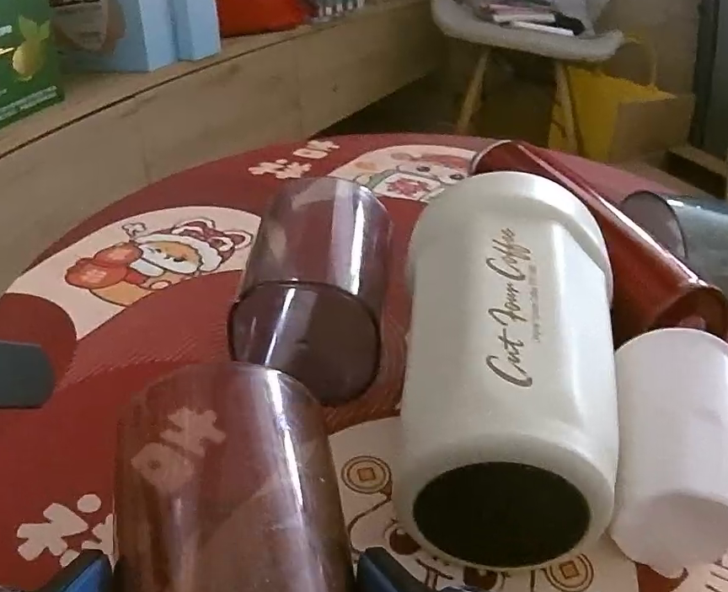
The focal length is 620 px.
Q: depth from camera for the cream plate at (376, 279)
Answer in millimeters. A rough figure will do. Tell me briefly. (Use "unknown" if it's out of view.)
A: unknown
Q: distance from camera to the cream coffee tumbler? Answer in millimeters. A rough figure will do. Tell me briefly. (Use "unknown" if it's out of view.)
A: I'd say 174 millimeters.
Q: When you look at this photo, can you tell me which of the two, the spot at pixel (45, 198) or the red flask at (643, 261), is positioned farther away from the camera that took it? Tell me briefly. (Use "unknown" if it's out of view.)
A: That would be the spot at pixel (45, 198).
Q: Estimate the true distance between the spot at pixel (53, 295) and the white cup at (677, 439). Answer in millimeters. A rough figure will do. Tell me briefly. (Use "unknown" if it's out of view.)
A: Around 321 millimeters, point to point.
